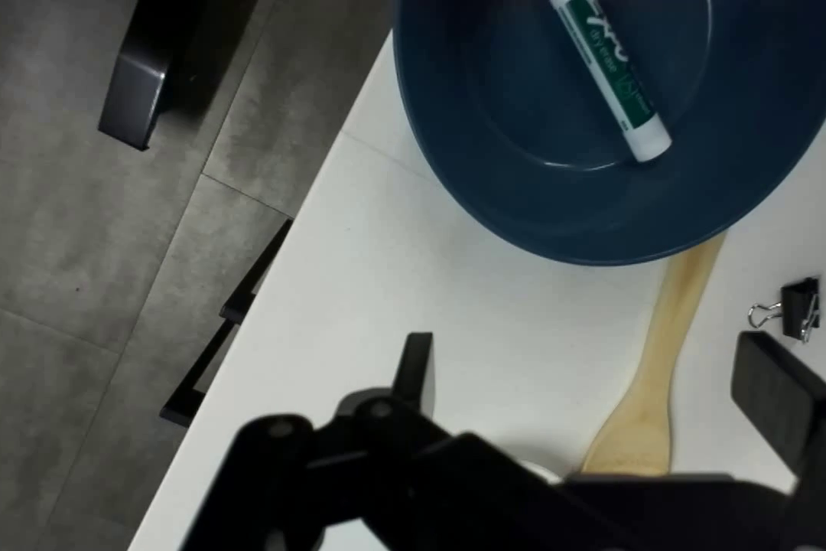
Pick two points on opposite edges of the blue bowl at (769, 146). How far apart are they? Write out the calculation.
Physical span ≈ 15.8 cm
Edge pixels: (414, 133), (817, 133)
Apparent span = 817 - 414 = 403 px
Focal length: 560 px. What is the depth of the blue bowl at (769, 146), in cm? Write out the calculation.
Distance = focal length * physical span / apparent span = 560 * 15.8 / 403 = 22.0 cm
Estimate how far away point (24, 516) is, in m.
1.33
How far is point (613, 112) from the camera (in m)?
0.27
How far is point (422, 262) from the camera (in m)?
0.31
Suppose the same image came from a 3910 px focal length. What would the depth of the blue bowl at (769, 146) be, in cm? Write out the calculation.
Distance = focal length * physical span / apparent span = 3910 * 15.8 / 403 = 153.3 cm
